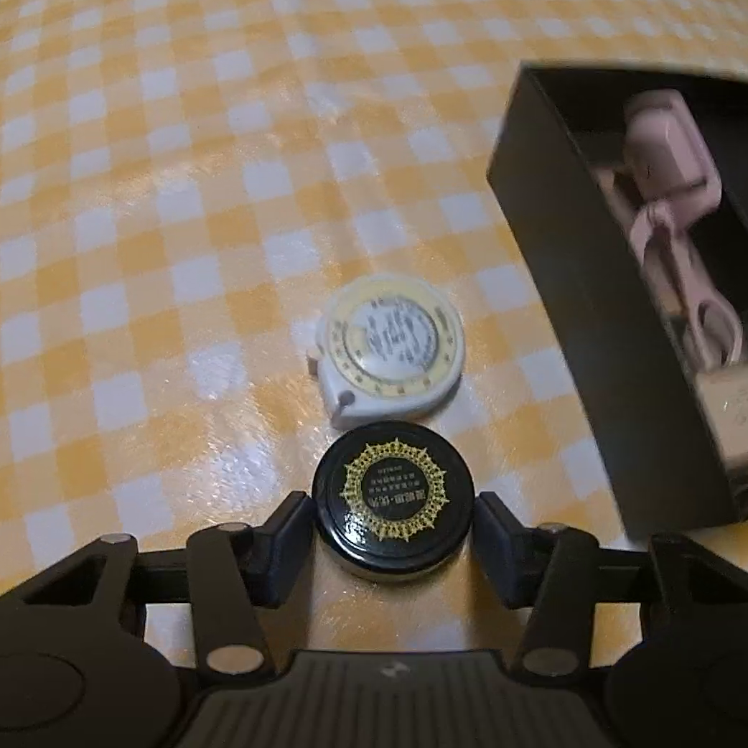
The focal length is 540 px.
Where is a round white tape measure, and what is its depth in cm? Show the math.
Pixel: (388, 353)
Opposite edges: (310, 359), (464, 337)
Size in the image = √((464 − 310)² + (359 − 337)²) = 156 px
True size ≈ 5.3 cm
Depth = focal length × true size ÷ size in the image = 540 × 5.3 ÷ 156 = 18.3 cm
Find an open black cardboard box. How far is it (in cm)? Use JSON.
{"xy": [601, 351], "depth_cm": 17.6}
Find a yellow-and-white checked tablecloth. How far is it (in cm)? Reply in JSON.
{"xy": [121, 157], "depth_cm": 20.1}
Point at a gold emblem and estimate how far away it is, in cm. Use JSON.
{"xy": [393, 495], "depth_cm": 15.2}
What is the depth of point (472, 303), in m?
0.205
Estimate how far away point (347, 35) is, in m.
0.238
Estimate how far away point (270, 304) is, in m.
0.193
